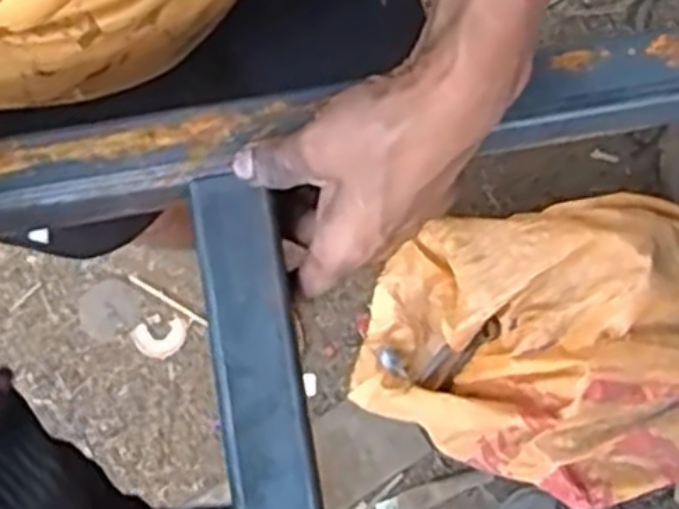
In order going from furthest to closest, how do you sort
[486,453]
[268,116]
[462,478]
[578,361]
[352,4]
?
[462,478] > [486,453] > [578,361] > [352,4] > [268,116]

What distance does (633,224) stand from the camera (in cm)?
103.8

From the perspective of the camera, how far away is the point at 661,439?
1.079 m

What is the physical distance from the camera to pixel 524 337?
1.072m

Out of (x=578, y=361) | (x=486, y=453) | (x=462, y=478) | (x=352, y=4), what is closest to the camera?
(x=352, y=4)

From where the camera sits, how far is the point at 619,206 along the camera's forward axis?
1060mm

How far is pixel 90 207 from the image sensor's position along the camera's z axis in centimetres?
47.3

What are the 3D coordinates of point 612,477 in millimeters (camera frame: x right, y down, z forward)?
(322, 264, 1079)

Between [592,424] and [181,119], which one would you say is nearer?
[181,119]

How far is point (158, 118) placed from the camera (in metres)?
0.462

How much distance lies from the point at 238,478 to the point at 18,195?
0.174 metres

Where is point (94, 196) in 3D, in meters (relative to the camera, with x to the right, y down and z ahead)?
(-0.119, -0.028, 0.455)

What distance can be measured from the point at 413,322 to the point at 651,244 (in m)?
0.358

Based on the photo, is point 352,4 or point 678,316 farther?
point 678,316

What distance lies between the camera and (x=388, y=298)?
48.93 inches

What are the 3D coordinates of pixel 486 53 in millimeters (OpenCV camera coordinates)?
(60, -82, 376)

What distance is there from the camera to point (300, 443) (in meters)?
0.421

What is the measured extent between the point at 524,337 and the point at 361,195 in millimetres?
713

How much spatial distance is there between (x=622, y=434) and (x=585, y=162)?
437mm

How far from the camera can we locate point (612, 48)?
1.495 feet

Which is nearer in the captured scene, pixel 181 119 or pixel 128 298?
pixel 181 119

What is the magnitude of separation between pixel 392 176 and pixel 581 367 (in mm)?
670

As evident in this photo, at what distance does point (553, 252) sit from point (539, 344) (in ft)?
0.361
